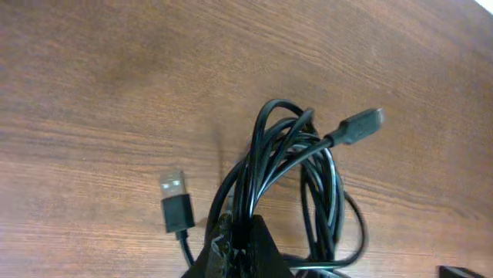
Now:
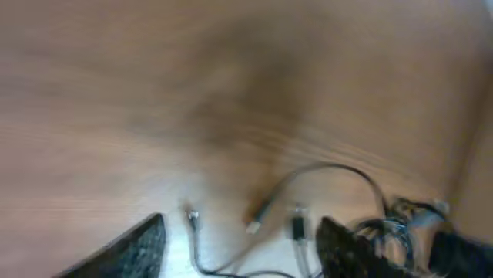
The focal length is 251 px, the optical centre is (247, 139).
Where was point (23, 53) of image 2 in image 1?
[101, 129]
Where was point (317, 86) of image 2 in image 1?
[324, 129]
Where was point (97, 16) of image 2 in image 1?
[144, 100]
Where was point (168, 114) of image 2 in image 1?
[195, 162]
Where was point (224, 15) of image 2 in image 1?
[232, 86]
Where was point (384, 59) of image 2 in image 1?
[389, 99]
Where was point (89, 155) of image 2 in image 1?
[138, 197]
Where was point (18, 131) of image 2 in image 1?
[94, 180]
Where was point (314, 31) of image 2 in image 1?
[311, 85]
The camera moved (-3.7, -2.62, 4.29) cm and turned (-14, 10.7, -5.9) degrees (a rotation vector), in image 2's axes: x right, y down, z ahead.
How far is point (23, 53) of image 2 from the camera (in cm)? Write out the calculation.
In image 1: (101, 129)
Lens distortion: small
Corrected for the turn = (101, 129) rotated by (14, -10.7, 5.9) degrees = (25, 38)
Disparity in y = 38 − 53 = -15 px
Pixels from centre = 38 − 139 = -101 px
Depth = (focal length × move down − pixels from centre × move ahead) / disparity = (251 × (-2.62) − (-101) × 4.29) / (-15) = (-657.62 − (-433.29)) / (-15) = -224.33 / (-15) = 15.0 cm
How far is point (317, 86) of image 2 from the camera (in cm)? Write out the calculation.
In image 1: (324, 129)
Lens distortion: small
Corrected for the turn = (324, 129) rotated by (14, -10.7, 5.9) degrees = (280, 73)
Disparity in x = 280 − 317 = -37 px
Pixels from centre = 280 − 247 = 33 px
Depth = (focal length × move right − pixels from centre × move ahead) / disparity = (251 × (-3.7) − 33 × 4.29) / (-37) = (-928.7 − 141.57) / (-37) = -1070.27 / (-37) = 28.9 cm
